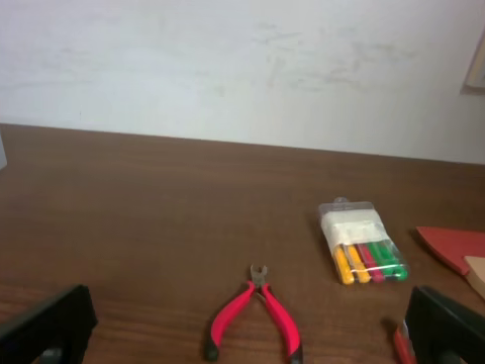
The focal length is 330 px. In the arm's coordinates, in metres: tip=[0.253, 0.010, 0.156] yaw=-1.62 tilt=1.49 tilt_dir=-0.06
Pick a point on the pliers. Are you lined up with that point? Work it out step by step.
Pliers: at (257, 286)
Where the gripper would land, going straight down: below the picture
Offset right in the picture ≈ 0.020 m
Offset up in the picture ≈ 0.155 m
Picture right, in the arm's axes = (cos(yaw), sin(yaw)) = (cos(-1.62), sin(-1.62)) = (-0.049, -0.999)
Picture up, in the arm's axes = (-sin(yaw), cos(yaw)) = (0.999, -0.049)
Move = offset right × picture right + offset up × picture up = 0.020 × (-0.049, -0.999) + 0.155 × (0.999, -0.049) = (0.154, -0.028) m
New position = tip + move = (0.253, 0.010) + (0.154, -0.028) = (0.407, -0.018) m
Distance to move = √(0.154² + (-0.028)²) = 0.157 m
Lined up (within 0.02 m)? 0.157 ≥ 0.02, so no
